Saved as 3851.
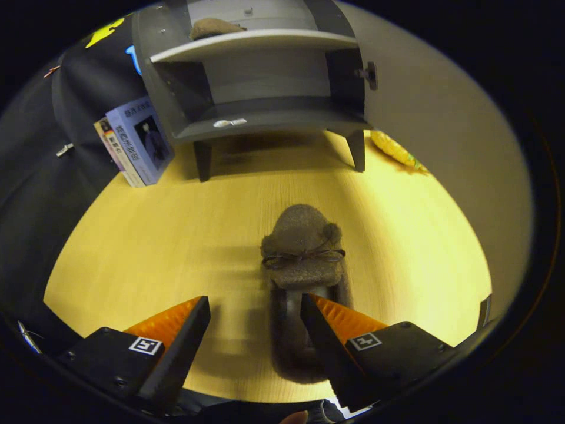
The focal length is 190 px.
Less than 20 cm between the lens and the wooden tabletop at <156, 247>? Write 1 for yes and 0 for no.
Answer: 0
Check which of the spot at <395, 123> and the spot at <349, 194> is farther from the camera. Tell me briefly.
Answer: The spot at <349, 194> is further away.
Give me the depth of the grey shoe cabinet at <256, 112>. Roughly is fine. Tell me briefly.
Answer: Estimated at 33 cm.
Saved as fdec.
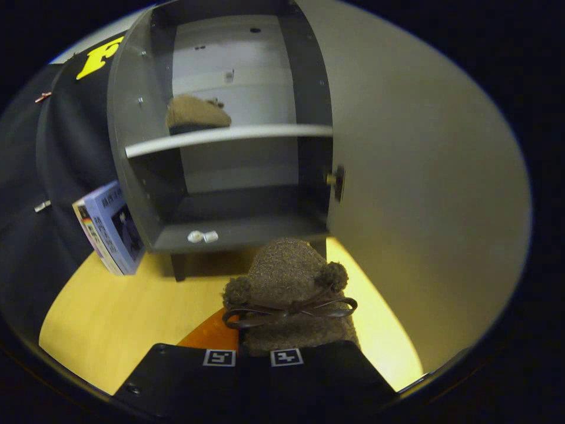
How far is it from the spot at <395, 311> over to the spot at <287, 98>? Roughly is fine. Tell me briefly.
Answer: It's about 59 cm.
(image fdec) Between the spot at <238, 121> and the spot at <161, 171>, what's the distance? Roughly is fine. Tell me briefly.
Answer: ~26 cm
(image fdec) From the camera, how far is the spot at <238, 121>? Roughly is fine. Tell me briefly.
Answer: It's roughly 47 cm from the lens.
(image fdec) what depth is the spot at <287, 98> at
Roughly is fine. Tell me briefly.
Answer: Depth: 46 cm.
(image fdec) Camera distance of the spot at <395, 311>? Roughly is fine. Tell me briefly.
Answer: It's roughly 18 cm from the lens.
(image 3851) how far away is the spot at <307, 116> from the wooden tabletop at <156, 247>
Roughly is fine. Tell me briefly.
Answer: Somewhere around 36 cm.
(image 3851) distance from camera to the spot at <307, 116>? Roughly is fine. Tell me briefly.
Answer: I'd say 30 cm.
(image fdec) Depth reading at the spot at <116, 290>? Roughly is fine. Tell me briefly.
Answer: Estimated at 29 cm.
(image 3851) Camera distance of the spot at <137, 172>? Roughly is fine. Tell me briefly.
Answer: The depth is 36 cm.
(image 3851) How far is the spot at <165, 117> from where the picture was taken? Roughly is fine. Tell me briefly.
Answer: Roughly 24 cm.
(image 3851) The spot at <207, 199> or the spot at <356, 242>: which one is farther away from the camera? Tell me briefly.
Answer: It would be the spot at <207, 199>.
